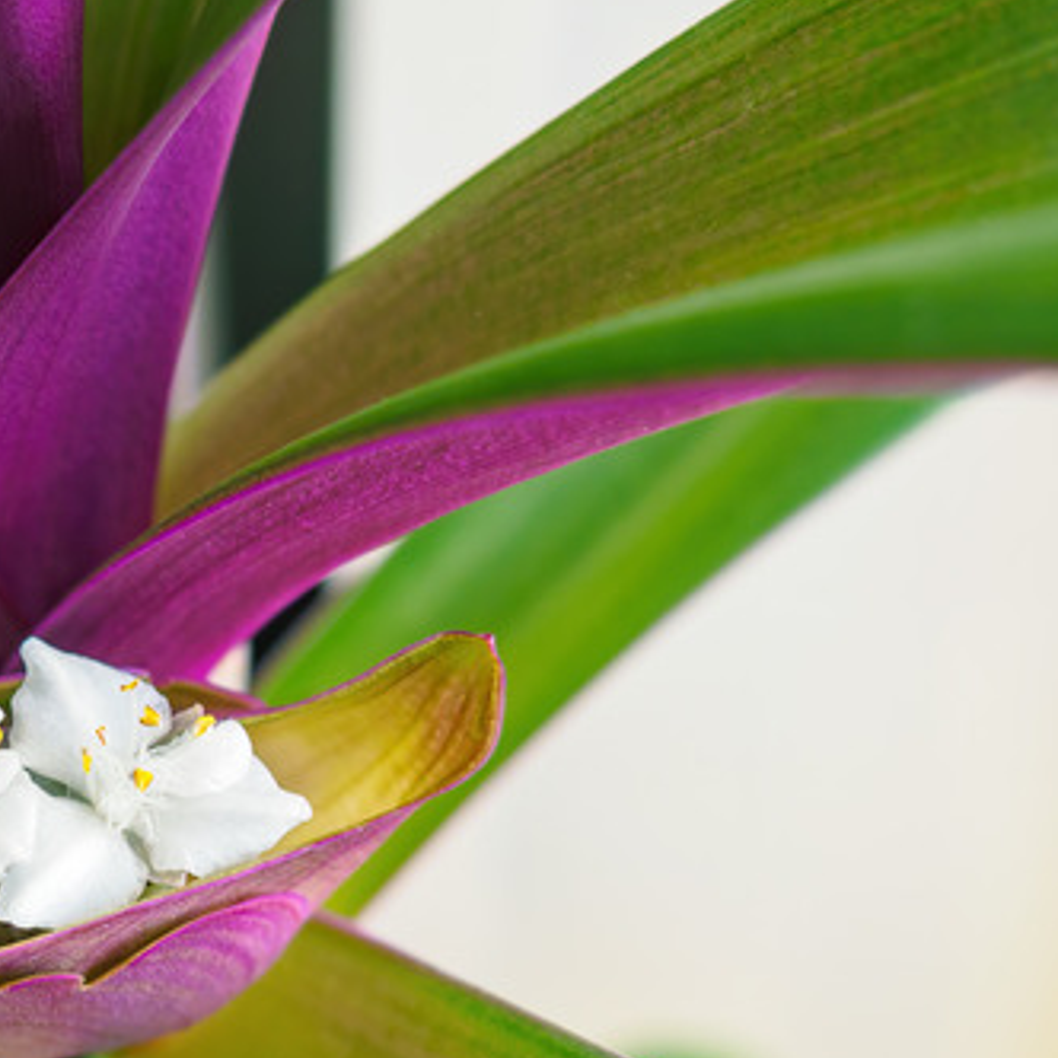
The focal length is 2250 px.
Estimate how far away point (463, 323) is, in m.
0.095
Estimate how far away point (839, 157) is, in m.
0.083
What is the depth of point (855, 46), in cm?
8.5
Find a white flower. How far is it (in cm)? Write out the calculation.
Location: (129, 791)
Edge pixels: (14, 750), (301, 823)
Apparent span = sqrt((301 - 14)^2 + (823 - 750)^2) = 296 px
Physical span: about 1.2 cm
Depth = focal length * physical span / apparent span = 2250 * 1.2 / 296 = 9.1 cm
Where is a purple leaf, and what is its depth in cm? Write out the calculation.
Location: (339, 517)
Edge pixels: (46, 638), (785, 377)
Apparent span = sqrt((785 - 46)^2 + (638 - 377)^2) = 784 px
Physical span: about 3.3 cm
Depth = focal length * physical span / apparent span = 2250 * 3.3 / 784 = 9.5 cm
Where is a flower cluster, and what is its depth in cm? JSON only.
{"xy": [4, 788], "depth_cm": 9.0}
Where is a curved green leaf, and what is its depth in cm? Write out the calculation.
Location: (581, 565)
Edge pixels: (275, 699), (913, 399)
Apparent span = sqrt((913 - 275)^2 + (699 - 399)^2) = 705 px
Physical span: about 4.0 cm
Depth = focal length * physical span / apparent span = 2250 * 4.0 / 705 = 12.8 cm
